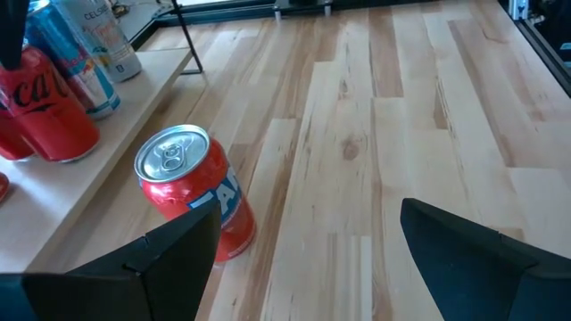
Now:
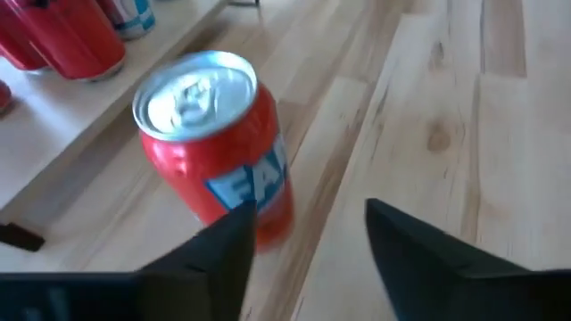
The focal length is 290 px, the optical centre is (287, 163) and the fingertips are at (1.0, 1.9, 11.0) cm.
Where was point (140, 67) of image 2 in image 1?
[113, 141]
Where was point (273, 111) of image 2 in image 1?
[222, 154]
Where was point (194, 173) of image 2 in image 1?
[179, 200]
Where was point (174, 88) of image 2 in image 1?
[158, 150]
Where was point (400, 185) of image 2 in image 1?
[327, 189]
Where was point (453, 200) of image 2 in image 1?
[364, 190]
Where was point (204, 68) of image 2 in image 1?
[174, 135]
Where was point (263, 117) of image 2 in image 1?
[216, 158]
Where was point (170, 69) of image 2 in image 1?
[154, 139]
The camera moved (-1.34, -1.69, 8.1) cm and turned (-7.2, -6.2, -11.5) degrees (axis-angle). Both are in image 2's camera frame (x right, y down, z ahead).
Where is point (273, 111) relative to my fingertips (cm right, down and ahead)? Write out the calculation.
Match in image 1: (222, 154)
Lens distortion: small
Without the rotation = (222, 154) rotated by (7.2, 6.2, 11.5) degrees = (260, 108)
Disparity in x = 260 − 273 = -13 px
Pixels from centre = 260 − 287 = -27 px
Depth = (focal length × move right − pixels from centre × move ahead) / disparity = (290 × (-1.34) − (-27) × 8.1) / (-13) = (-388.6 − (-218.7)) / (-13) = -169.9 / (-13) = 13.1 cm
Right of the camera = (x − centre x) × depth / focal length = (273 − 287) × 13.1 / 290 = -0.6 cm
Down from the camera = (y − centre y) × depth / focal length = (111 − 163) × 13.1 / 290 = -2.3 cm
From the fingertips = (right, down, depth) − fingertips = (-0.6, -2.3, 13.1) − (1.0, 1.9, 11.0) = (-1.6, -4.2, 2.1) cm
Would closing now pinch that exact spot? no
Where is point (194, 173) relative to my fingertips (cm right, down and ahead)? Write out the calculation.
Match in image 1: (179, 200)
Lens distortion: small
Without the rotation = (179, 200) rotated by (7.2, 6.2, 11.5) degrees = (212, 145)
Disparity in y = 145 − 173 = -28 px
Pixels from centre = 145 − 163 = -18 px
Depth = (focal length × move down − pixels from centre × move ahead) / disparity = (290 × (-1.69) − (-18) × 8.1) / (-28) = (-490.1 − (-145.8)) / (-28) = -344.3 / (-28) = 12.3 cm
Right of the camera = (x − centre x) × depth / focal length = (194 − 287) × 12.3 / 290 = -3.9 cm
Down from the camera = (y − centre y) × depth / focal length = (173 − 163) × 12.3 / 290 = 0.4 cm
From the fingertips = (right, down, depth) − fingertips = (-3.9, 0.4, 12.3) − (1.0, 1.9, 11.0) = (-4.9, -1.5, 1.3) cm
Would closing now pinch that exact spot? no
